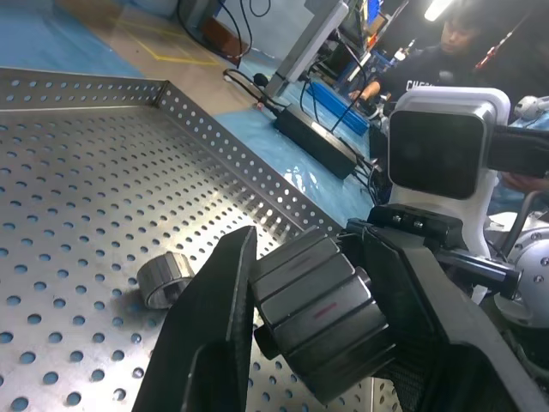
pixel 43,181 depth value (inches): 9.6
pixel 254,298 range from camera (inches): 3.1
Distance (pixel 43,181, pixel 536,197) (inches): 13.5
farther from lens, pixel 536,197 or pixel 237,284: pixel 536,197
Distance (pixel 327,383, pixel 388,256) (inches): 1.3
estimated depth of pixel 274,136 (inches): 27.7
distance camera to pixel 327,383 (inches): 2.8
